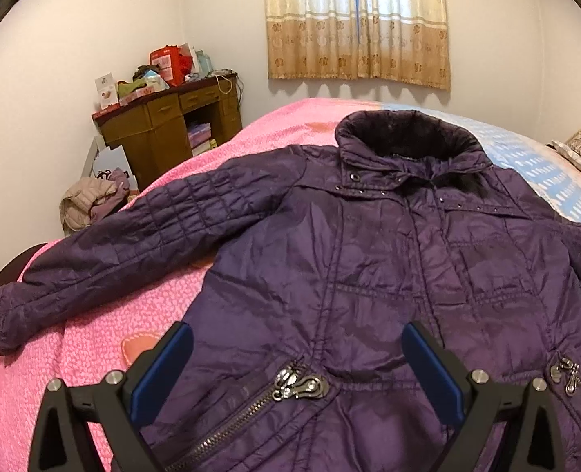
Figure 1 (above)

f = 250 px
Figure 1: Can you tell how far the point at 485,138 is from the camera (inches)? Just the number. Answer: 23.7
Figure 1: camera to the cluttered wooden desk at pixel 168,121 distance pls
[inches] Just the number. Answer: 48.5
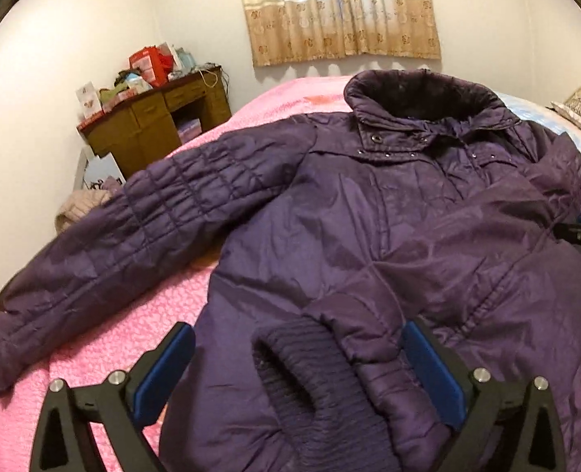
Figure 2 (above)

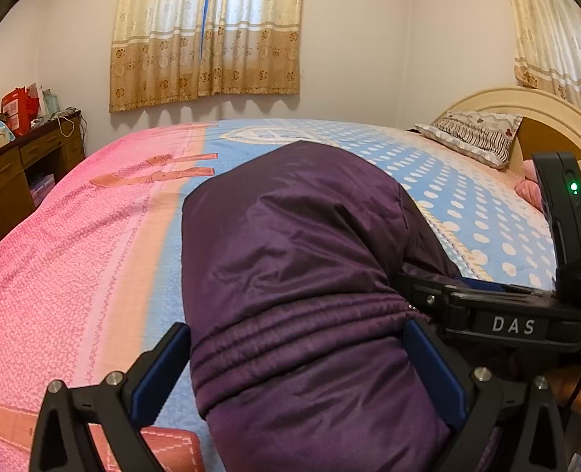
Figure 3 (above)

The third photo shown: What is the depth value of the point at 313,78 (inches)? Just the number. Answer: 63.4
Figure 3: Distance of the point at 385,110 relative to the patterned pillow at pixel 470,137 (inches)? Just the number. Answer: 40.6
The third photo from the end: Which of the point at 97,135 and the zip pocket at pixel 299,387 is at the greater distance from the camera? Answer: point at 97,135
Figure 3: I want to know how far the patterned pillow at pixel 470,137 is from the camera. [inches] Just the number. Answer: 38.7
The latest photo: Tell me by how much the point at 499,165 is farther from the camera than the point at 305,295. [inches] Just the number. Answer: 28.1
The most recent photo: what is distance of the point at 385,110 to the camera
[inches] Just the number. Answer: 72.4
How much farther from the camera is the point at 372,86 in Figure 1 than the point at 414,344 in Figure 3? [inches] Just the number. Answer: 58.2
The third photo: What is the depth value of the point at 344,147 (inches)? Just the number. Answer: 26.2
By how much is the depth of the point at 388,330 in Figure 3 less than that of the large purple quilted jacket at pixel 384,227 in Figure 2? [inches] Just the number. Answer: 1.5
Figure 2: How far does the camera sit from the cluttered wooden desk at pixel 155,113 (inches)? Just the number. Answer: 44.9
